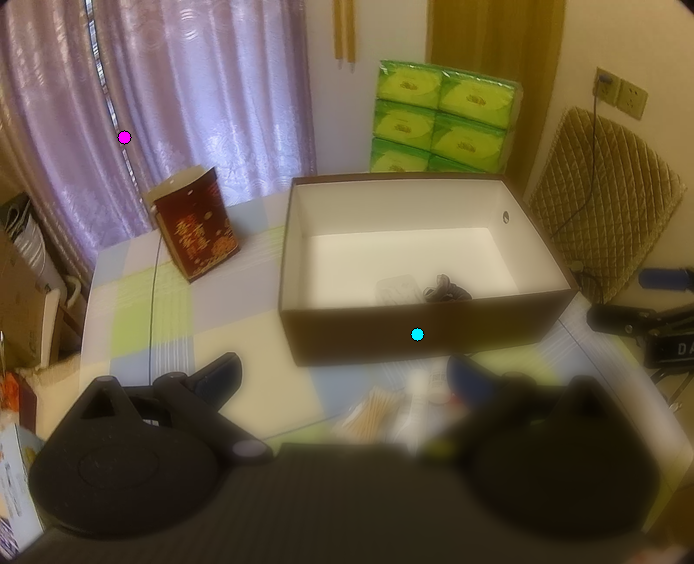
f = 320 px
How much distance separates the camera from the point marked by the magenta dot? 975 millimeters from the camera.
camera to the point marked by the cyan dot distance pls Maybe 344 millimeters.
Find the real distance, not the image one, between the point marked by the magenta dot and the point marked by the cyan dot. About 1320 millimeters apart.
